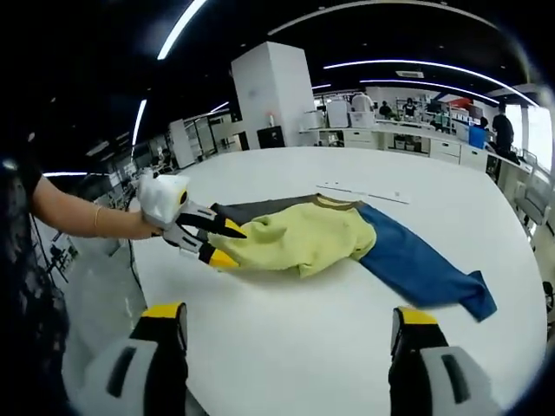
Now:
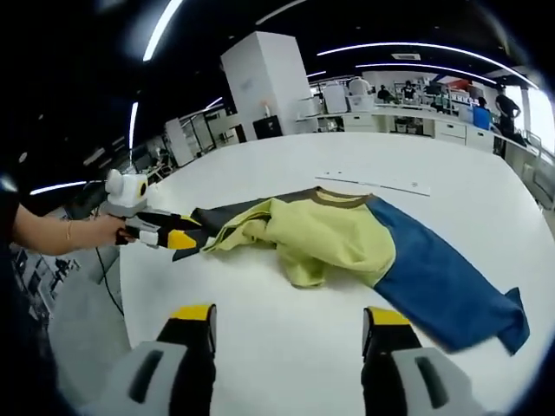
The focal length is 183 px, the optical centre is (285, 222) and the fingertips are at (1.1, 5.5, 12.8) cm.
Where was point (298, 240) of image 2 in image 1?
[301, 233]
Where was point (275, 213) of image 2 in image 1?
[283, 213]
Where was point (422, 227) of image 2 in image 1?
[398, 225]
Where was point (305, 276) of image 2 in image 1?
[305, 260]
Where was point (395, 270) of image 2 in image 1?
[375, 251]
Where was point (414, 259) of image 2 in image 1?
[390, 245]
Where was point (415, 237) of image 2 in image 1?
[392, 231]
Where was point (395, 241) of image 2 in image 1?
[376, 233]
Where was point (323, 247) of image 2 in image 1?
[321, 239]
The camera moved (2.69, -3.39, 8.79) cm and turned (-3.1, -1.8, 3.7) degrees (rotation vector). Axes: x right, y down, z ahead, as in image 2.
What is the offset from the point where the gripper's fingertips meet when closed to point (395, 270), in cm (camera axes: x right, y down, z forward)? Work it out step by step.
Same point in image 1: (375, 251)
Lens distortion: too large to triangulate
Depth ≈ 19.0 cm
Right of the camera ≈ 13.3 cm
Down from the camera ≈ 5.9 cm
Offset = (right, down, depth) - fingertips = (13.3, 5.9, 19.0) - (1.1, 5.5, 12.8) = (12.2, 0.4, 6.2) cm
Between the fingers? no
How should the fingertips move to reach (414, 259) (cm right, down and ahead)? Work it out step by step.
Same point in image 1: (390, 245)
Lens distortion: too large to triangulate
Depth ≈ 19.2 cm
Right of the camera ≈ 16.6 cm
Down from the camera ≈ 4.8 cm
Offset = (right, down, depth) - fingertips = (16.6, 4.8, 19.2) - (1.1, 5.5, 12.8) = (15.5, -0.7, 6.4) cm
Between the fingers? no
